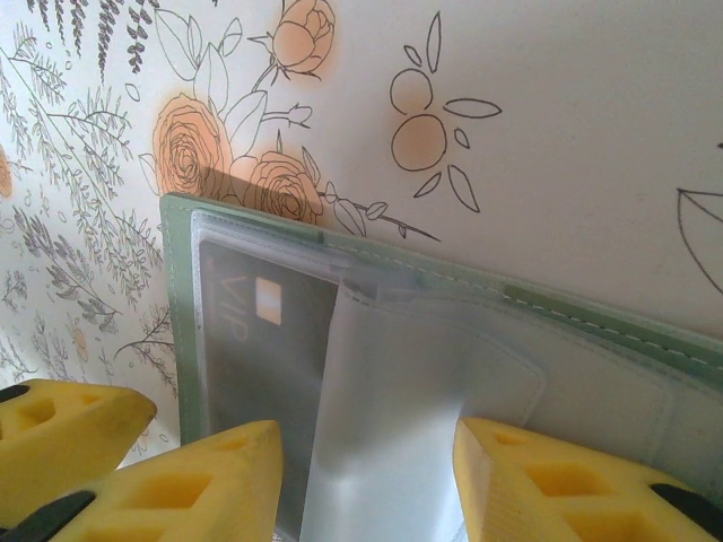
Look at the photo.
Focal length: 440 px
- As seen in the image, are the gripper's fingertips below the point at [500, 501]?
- no
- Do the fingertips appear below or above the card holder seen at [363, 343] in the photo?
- below
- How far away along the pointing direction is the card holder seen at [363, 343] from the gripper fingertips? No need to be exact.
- about 10 millimeters
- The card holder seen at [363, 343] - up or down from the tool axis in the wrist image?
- up
